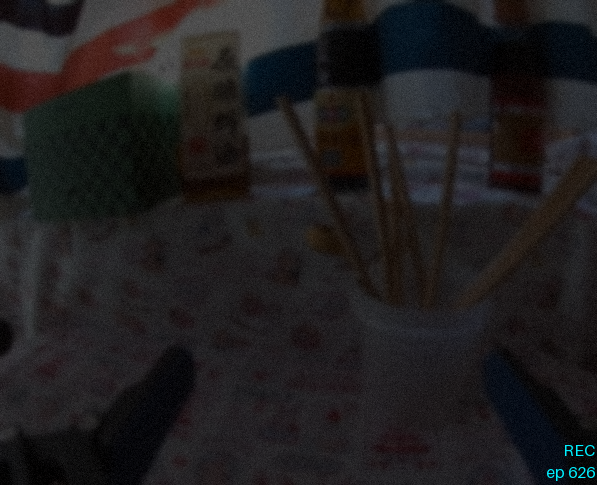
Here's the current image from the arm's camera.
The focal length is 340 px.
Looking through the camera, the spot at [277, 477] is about 176 millimetres away.
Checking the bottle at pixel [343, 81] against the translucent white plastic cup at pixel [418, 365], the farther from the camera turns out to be the bottle.
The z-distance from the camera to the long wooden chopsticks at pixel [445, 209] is 210 millimetres.
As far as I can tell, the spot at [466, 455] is 172 millimetres from the camera.
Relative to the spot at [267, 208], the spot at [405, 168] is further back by 75 millimetres.
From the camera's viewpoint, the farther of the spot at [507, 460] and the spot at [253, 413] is the spot at [253, 413].
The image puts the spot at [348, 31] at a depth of 264 millimetres.
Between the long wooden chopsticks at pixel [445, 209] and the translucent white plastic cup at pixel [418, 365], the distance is 103 millimetres.
